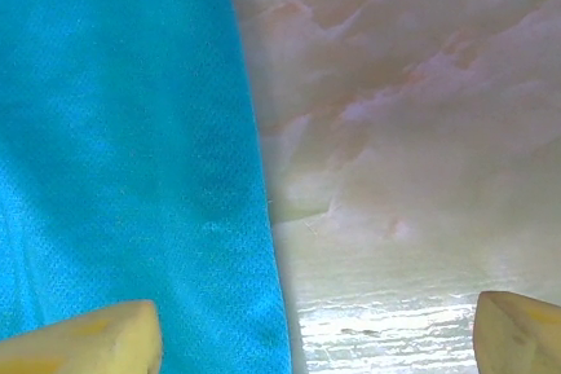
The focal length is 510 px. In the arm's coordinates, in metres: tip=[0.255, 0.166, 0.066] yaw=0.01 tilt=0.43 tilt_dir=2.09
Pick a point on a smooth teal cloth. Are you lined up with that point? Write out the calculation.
Smooth teal cloth: pixel (78, 161)
Going straight down, the gripper lands at: (356, 236)
Offset right in the image ≈ -0.087 m
Offset up in the image ≈ 0.023 m
Image right, in the arm's axes = (cos(yaw), sin(yaw)) = (cos(0.01), sin(0.01)) = (1.000, 0.010)
Image up, in the arm's axes = (-sin(yaw), cos(yaw)) = (-0.010, 1.000)
Move = offset right × image right + offset up × image up = -0.087 × (1.000, 0.010) + 0.023 × (-0.010, 1.000) = (-0.087, 0.022) m
Target = tip + move = (0.255, 0.166) + (-0.087, 0.022) = (0.168, 0.188) m
Distance to move = √((-0.087)² + 0.022²) = 0.090 m
Lined up (within 0.02 m)? 0.090 ≥ 0.02, so no
